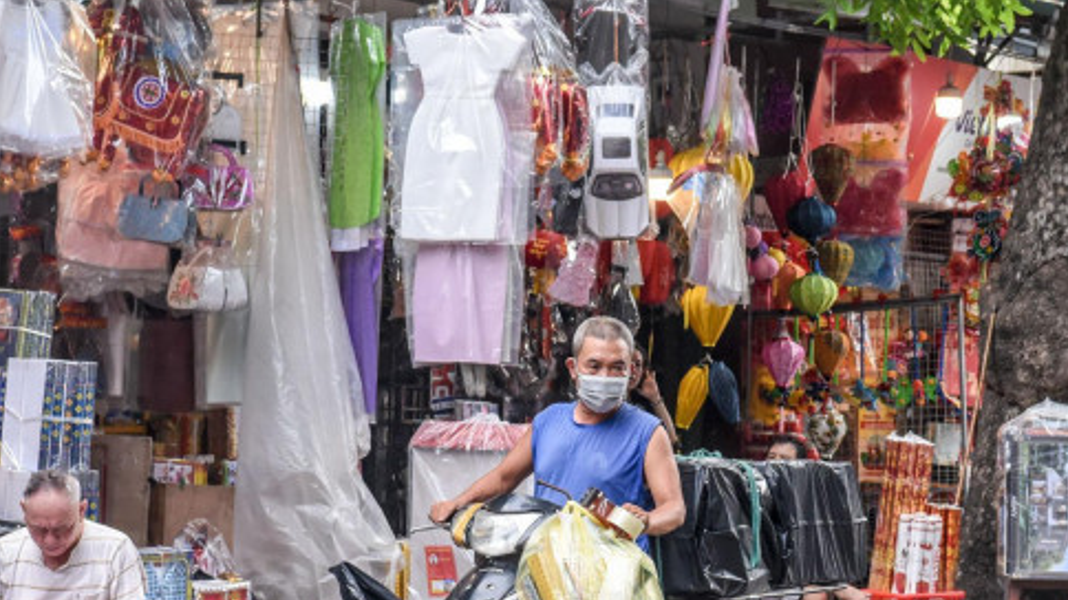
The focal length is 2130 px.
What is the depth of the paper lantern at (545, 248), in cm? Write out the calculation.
Opposite edges: (524, 248), (567, 248)
Physical span ~ 23.8 cm
Apparent span = 567 - 524 = 43 px
Distance from the camera = focal length * physical span / apparent span = 2130 * 23.8 / 43 = 1178.9 cm
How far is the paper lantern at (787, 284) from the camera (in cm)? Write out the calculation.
Opposite edges: (795, 264), (775, 308)
Physical span ~ 31.5 cm
Apparent span = sqrt((795 - 775)**2 + (308 - 264)**2) = 48 px
Distance from the camera = focal length * physical span / apparent span = 2130 * 31.5 / 48 = 1397.8 cm
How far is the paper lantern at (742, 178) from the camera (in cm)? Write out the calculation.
Opposite edges: (732, 155), (751, 193)
Physical span ~ 25.6 cm
Apparent span = sqrt((751 - 732)**2 + (193 - 155)**2) = 42 px
Distance from the camera = focal length * physical span / apparent span = 2130 * 25.6 / 42 = 1298.3 cm
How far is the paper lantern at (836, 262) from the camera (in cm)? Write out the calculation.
Opposite edges: (836, 238), (836, 283)
Physical span ~ 30.1 cm
Apparent span = 283 - 238 = 45 px
Distance from the camera = focal length * physical span / apparent span = 2130 * 30.1 / 45 = 1424.7 cm
